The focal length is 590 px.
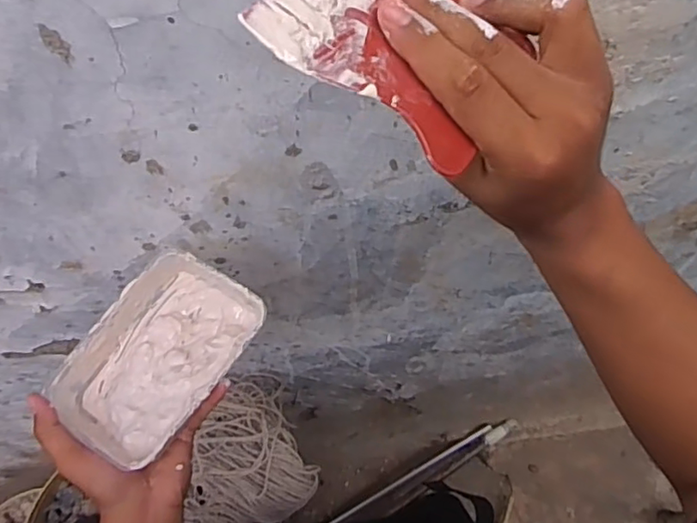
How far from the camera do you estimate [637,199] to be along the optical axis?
59.1 cm

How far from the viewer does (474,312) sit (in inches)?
31.57

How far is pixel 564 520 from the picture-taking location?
1472mm

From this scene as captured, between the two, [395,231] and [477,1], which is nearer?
[477,1]

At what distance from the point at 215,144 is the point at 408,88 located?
23.1 cm

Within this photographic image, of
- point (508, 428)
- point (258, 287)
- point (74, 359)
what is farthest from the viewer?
point (508, 428)

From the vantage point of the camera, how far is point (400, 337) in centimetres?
83.7

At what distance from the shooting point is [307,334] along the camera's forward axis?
78.5 centimetres

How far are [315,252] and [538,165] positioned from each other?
37.2 cm

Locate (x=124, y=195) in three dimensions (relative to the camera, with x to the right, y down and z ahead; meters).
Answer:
(-0.185, -0.054, 0.482)

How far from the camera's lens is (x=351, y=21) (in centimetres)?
24.0

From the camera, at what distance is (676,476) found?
0.371 metres

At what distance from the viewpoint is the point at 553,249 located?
314 millimetres

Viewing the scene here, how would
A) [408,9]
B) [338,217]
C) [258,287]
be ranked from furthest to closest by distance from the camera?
1. [258,287]
2. [338,217]
3. [408,9]

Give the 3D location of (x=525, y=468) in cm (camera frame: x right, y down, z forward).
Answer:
(45.7, 53.3, 151.0)

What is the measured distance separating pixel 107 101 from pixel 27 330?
0.398 m

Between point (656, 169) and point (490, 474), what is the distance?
1142 mm

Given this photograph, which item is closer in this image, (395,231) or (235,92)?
(235,92)

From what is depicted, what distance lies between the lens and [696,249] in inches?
28.22

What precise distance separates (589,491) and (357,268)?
46.12 inches

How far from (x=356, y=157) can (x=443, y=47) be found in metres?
0.240

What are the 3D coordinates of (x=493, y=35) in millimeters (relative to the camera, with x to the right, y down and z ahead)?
(60, -94, 243)

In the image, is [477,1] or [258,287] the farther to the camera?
[258,287]
